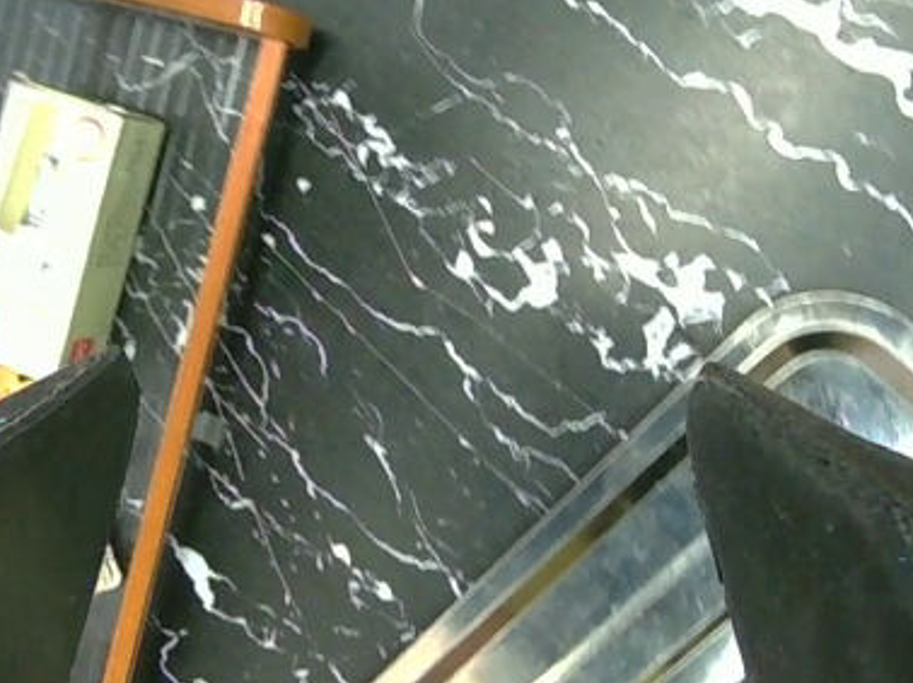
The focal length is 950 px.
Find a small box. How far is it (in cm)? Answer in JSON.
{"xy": [73, 162], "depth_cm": 36.3}
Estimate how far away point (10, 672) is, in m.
0.104
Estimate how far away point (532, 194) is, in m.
0.347
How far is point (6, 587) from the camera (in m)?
0.103
